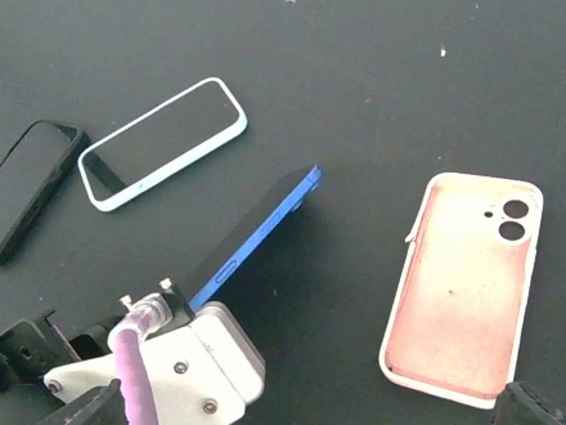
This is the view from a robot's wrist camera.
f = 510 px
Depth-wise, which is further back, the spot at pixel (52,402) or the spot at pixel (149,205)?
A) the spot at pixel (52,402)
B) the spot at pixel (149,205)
B
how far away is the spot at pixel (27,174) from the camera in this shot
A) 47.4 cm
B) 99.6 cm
A
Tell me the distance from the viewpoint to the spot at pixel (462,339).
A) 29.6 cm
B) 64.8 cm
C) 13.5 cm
A
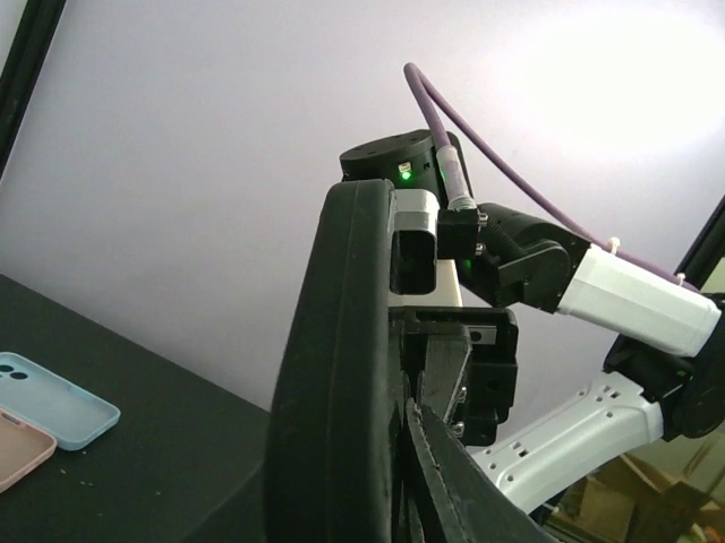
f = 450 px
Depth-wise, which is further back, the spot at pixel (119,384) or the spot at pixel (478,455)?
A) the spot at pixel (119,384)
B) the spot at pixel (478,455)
A
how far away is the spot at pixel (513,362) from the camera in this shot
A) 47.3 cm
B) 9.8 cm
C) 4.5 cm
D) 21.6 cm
D
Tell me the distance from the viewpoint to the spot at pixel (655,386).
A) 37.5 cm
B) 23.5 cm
A
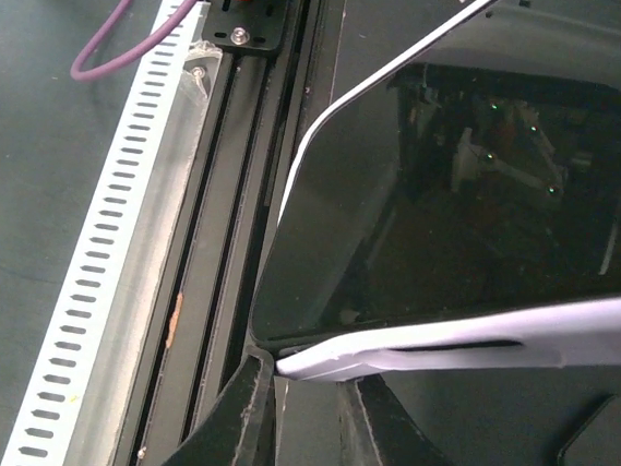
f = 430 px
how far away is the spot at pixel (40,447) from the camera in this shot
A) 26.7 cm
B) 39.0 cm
A
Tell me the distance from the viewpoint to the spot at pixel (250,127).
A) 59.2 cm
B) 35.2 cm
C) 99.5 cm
B
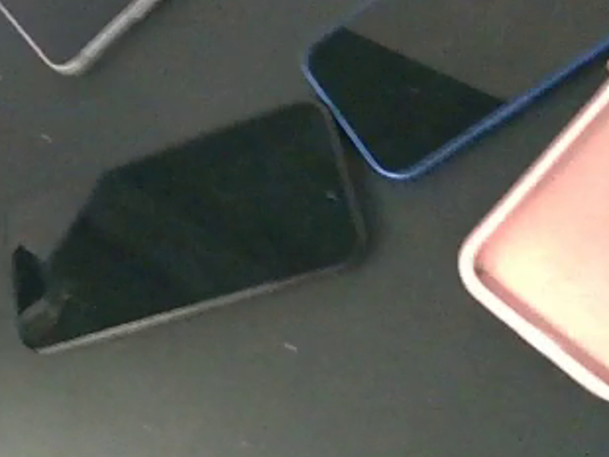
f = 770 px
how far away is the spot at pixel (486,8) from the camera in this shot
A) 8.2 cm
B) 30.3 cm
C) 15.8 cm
B
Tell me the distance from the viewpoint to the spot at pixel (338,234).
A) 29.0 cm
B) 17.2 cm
A
